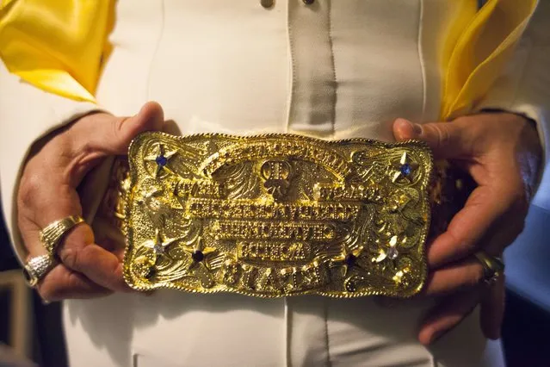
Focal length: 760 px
Please, the length of the gold ring at pixel column 58, row 232 (mm)?
24

From the image, estimate how long the gold belt buckle at pixel column 275, row 215 really is. (in mm)
156

I want to know how far the silver ring at pixel column 38, row 269 is from the camera. (in mm)
405

